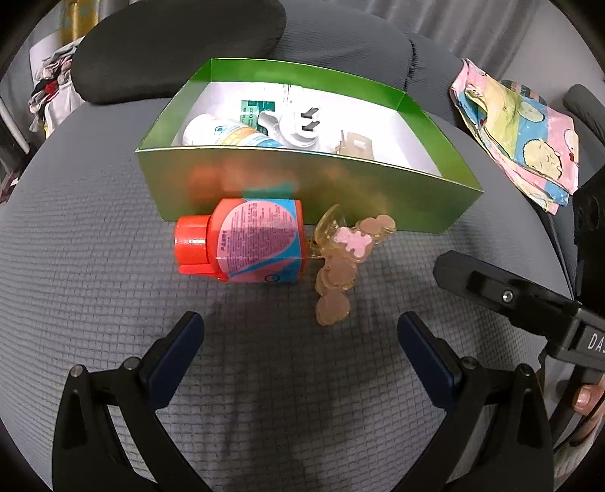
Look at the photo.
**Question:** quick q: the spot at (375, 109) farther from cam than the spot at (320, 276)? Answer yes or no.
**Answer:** yes

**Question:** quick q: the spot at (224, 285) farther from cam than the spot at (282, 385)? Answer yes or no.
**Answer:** yes

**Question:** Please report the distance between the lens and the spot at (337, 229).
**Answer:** about 0.151 metres

